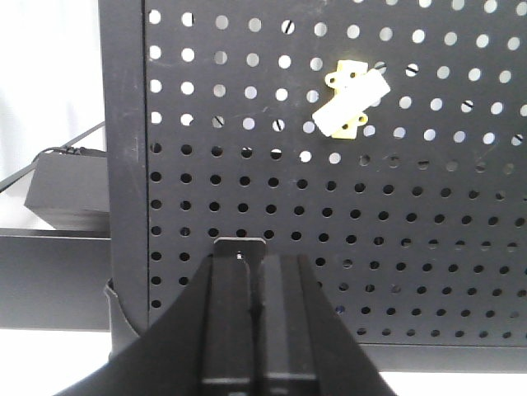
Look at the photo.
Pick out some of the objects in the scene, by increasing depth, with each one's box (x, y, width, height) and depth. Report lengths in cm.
1. yellow plastic part: [313, 60, 76, 79], 19.0 cm
2. black perforated metal panel: [145, 0, 382, 346], 23.0 cm

